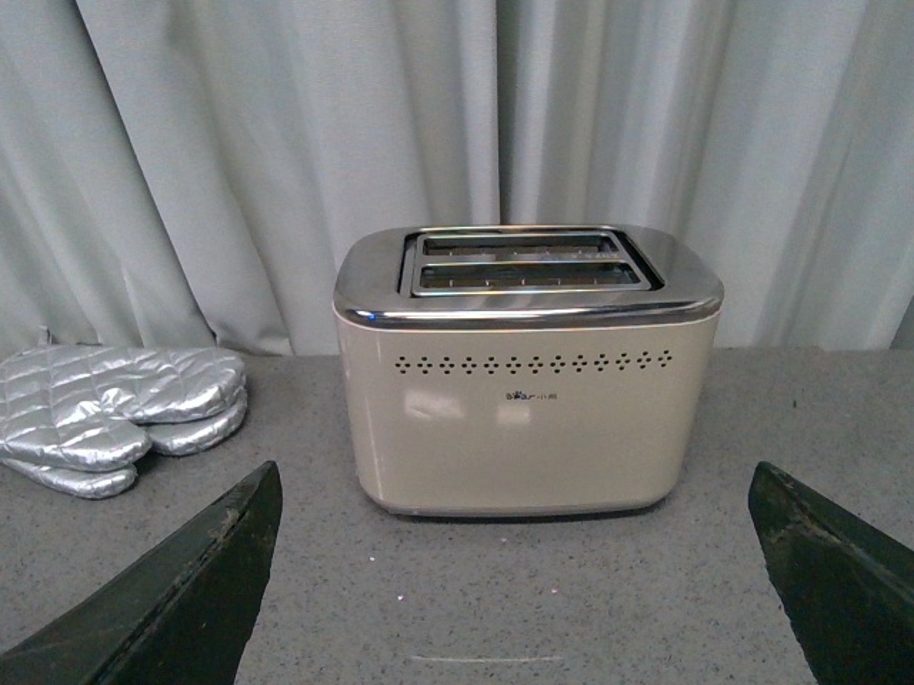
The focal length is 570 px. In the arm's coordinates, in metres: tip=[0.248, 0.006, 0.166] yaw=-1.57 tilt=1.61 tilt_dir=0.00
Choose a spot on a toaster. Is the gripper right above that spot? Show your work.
Toaster: pixel (524, 363)
Going straight down, the gripper lands: below the image
Gap right in the image ~ 0.029 m
Gap up in the image ~ 0.222 m
Image right, in the arm's axes = (cos(yaw), sin(yaw)) = (cos(-1.57), sin(-1.57)) = (0.001, -1.000)
Image up, in the arm's axes = (-sin(yaw), cos(yaw)) = (1.000, 0.001)
Move = gap right * image right + gap up * image up = 0.029 * (0.001, -1.000) + 0.222 * (1.000, 0.001) = (0.222, -0.029) m
Target = tip + move = (0.248, 0.006) + (0.222, -0.029) = (0.470, -0.023) m
Length of the move = sqrt(0.222**2 + (-0.029)**2) = 0.224 m
Lined up (within 0.02 m)? 0.224 >= 0.02, so no
